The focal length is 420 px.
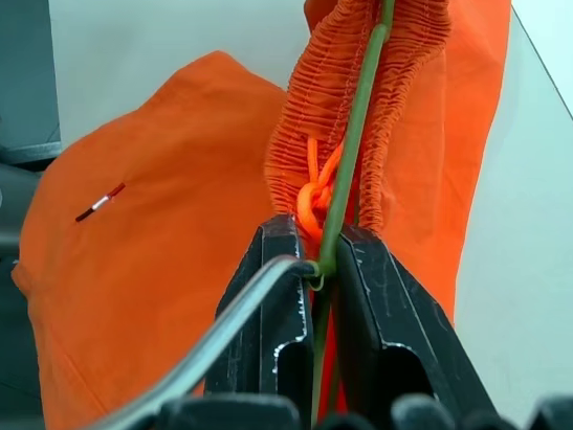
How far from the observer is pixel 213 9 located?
31.2 cm

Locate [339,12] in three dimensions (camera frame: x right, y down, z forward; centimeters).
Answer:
(1.5, -5.8, 11.6)

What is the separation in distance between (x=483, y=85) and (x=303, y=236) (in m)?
0.223

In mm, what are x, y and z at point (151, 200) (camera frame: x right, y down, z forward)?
(-81, -9, 248)

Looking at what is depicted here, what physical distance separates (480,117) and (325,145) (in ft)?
0.597

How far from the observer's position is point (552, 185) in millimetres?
269

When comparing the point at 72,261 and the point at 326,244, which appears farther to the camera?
the point at 72,261

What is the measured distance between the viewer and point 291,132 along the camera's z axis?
0.123 m

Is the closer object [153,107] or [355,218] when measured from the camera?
[355,218]

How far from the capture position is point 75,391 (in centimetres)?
21.1

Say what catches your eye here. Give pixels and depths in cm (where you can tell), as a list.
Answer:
- knotted orange drawstring (314, 198): 10.7 cm
- thin greyish-green wire hanger (347, 171)

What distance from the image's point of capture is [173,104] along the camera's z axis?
0.888 feet

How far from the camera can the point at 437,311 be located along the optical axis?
2.62 inches

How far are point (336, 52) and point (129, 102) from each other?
207 millimetres

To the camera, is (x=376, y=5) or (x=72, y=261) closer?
(x=376, y=5)

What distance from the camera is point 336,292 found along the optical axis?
78 millimetres

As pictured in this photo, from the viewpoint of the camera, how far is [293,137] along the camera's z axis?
123 mm

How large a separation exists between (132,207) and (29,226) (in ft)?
0.199
